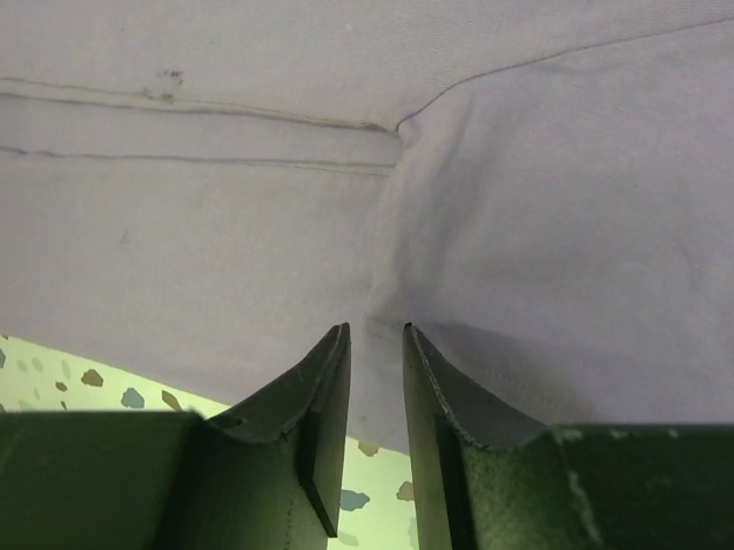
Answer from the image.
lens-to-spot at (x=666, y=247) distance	13.7cm
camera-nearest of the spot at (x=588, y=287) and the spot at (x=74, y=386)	The spot at (x=588, y=287)
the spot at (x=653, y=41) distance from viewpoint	12.9cm
